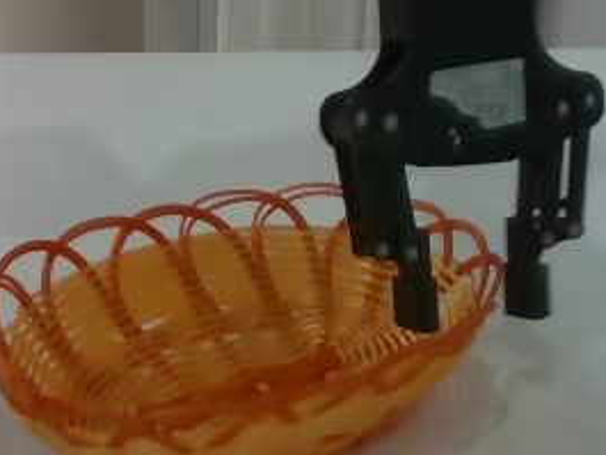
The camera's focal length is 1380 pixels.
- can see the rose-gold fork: 0
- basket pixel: (229,344)
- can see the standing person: 0
